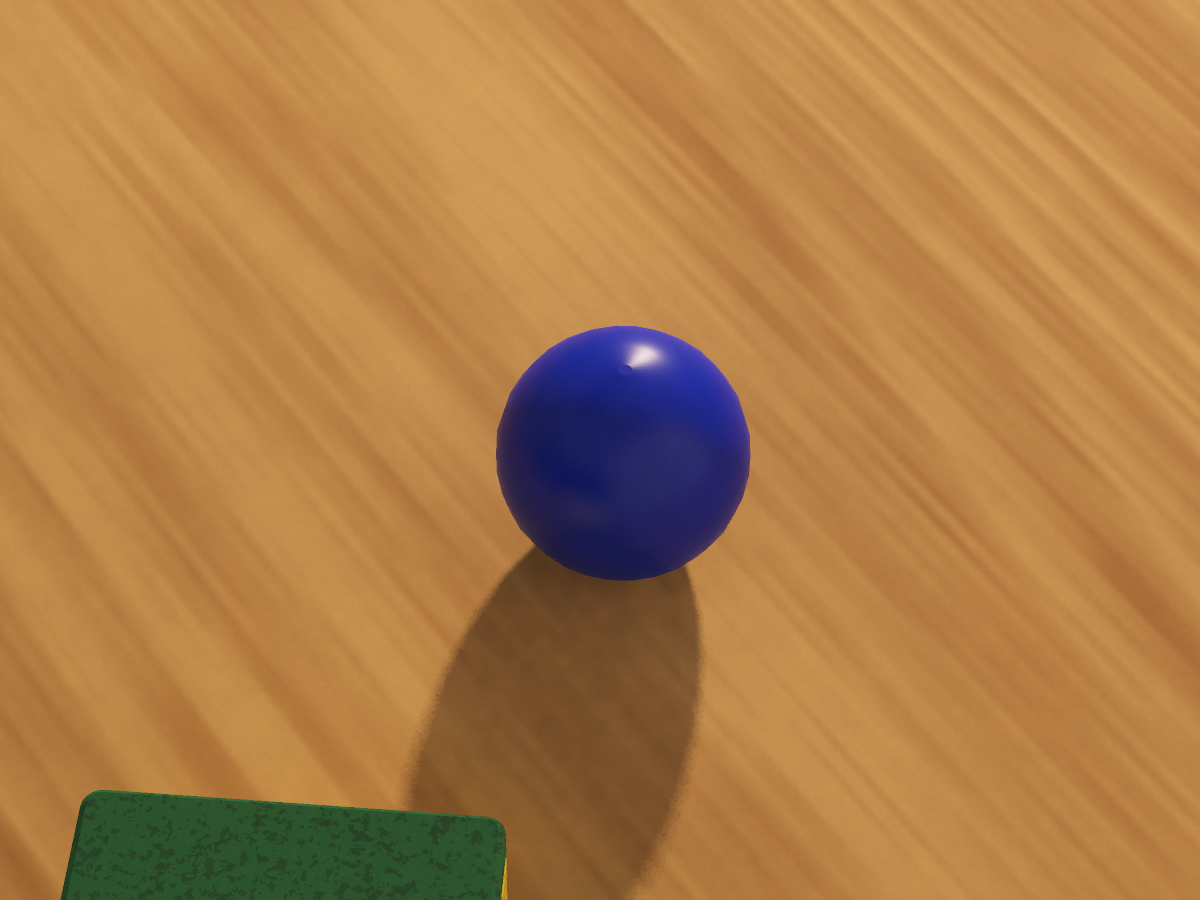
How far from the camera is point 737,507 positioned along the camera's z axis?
493 millimetres

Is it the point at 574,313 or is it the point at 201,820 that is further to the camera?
the point at 574,313

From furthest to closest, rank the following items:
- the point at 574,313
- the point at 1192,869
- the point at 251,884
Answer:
the point at 574,313 → the point at 1192,869 → the point at 251,884

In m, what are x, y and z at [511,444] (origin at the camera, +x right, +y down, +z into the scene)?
(-0.014, -0.001, 0.485)

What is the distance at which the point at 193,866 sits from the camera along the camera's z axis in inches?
16.90

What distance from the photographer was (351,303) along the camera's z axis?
1.775 feet

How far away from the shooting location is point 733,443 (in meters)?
0.485

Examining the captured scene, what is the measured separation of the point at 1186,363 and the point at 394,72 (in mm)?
152

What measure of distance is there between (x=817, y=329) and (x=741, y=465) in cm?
5.8

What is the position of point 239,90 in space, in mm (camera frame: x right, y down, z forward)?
(-65, -65, 573)

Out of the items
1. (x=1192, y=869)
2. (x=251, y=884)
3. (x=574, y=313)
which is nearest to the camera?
(x=251, y=884)

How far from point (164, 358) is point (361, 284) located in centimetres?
3.7

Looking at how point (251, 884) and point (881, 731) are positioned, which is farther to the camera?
point (881, 731)

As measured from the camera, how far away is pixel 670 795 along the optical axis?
47.9 centimetres

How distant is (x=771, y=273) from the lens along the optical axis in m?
0.546

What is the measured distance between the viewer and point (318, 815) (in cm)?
43.5

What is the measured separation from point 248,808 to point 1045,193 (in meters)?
0.201

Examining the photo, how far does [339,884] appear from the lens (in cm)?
42.8

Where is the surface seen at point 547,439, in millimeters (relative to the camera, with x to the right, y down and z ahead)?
(-8, -2, 479)

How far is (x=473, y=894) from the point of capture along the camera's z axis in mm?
427

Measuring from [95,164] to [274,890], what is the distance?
7.05 inches

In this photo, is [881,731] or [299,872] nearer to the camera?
[299,872]
